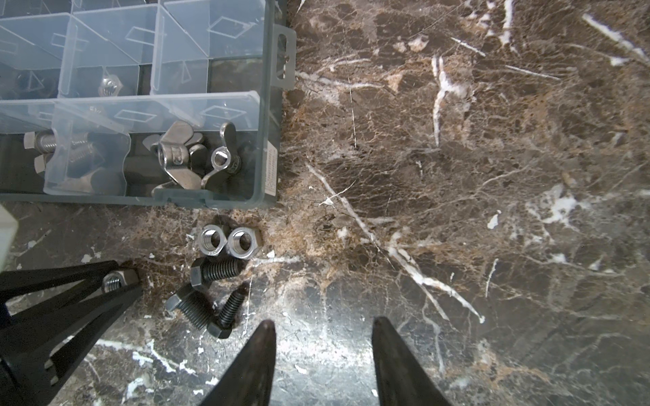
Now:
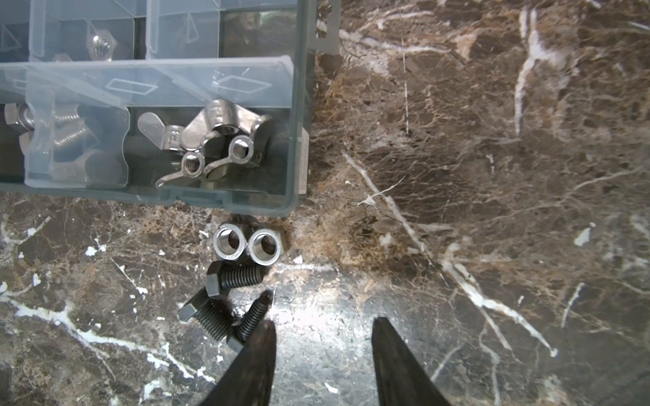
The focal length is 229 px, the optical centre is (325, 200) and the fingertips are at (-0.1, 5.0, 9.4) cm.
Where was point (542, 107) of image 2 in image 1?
[453, 125]
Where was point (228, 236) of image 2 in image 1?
[210, 236]
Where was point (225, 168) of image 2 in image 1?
[207, 176]
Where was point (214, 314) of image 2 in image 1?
[196, 305]
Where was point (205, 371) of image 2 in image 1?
[187, 364]
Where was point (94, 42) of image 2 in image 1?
[103, 84]
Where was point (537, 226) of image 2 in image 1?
[458, 215]
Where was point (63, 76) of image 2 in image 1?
[82, 109]
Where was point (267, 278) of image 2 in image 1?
[244, 272]
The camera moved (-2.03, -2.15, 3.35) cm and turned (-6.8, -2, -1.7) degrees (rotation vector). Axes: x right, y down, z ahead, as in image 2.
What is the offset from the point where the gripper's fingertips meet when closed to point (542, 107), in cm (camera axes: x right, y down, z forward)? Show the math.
In image 1: (453, 125)
Lens distortion: small
Corrected for the turn = (453, 125) rotated by (6.8, 2, 1.7) degrees = (473, 96)
Parallax in x = 473 - 542 = -69 px
Pixels from centre = 473 - 325 = 148 px
Depth = (focal length * move right - pixels from centre * move ahead) / parallax = (229 * (-2.03) - 148 * 3.35) / (-69) = (-464.87 - 495.8) / (-69) = -960.67 / (-69) = 13.9 cm
Right of the camera ~ 13.2 cm
Down from the camera ~ -5.3 cm
From the fingertips = (right, down, depth) - fingertips = (13.2, -5.3, 13.9) - (-0.1, 5.0, 9.4) = (13.3, -10.3, 4.5) cm
Between the fingers? no
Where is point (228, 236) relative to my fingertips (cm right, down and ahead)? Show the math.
In image 1: (210, 236)
Lens distortion: small
Corrected for the turn = (210, 236) rotated by (6.8, 2, 1.7) degrees = (220, 205)
Parallax in y = 205 - 236 = -31 px
Pixels from centre = 205 - 200 = 5 px
Depth = (focal length * move down - pixels from centre * move ahead) / parallax = (229 * (-2.15) - 5 * 3.35) / (-31) = (-492.35 - 16.75) / (-31) = -509.1 / (-31) = 16.4 cm
Right of the camera ~ -7.0 cm
Down from the camera ~ 2.4 cm
From the fingertips = (right, down, depth) - fingertips = (-7.0, 2.4, 16.4) - (-0.1, 5.0, 9.4) = (-6.9, -2.6, 7.0) cm
Between the fingers? no
